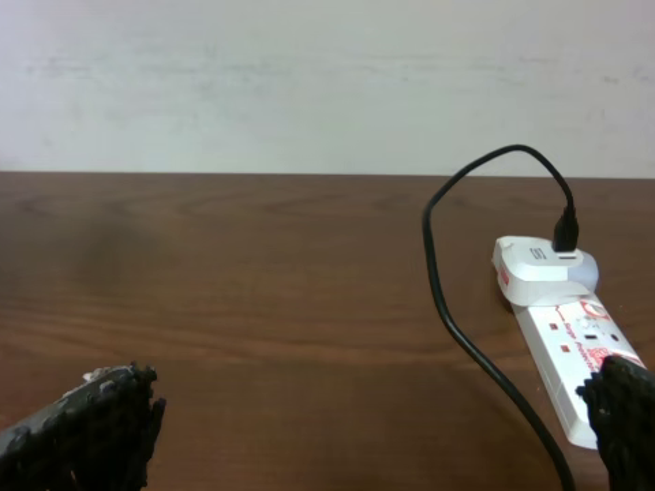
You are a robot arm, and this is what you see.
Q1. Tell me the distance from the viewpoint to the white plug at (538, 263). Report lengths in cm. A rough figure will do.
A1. 32 centimetres

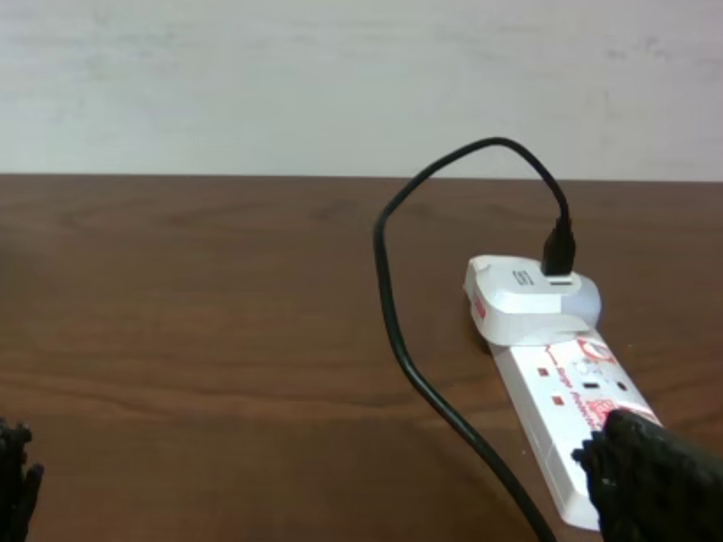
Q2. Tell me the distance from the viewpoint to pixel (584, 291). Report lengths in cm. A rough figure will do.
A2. 35 centimetres

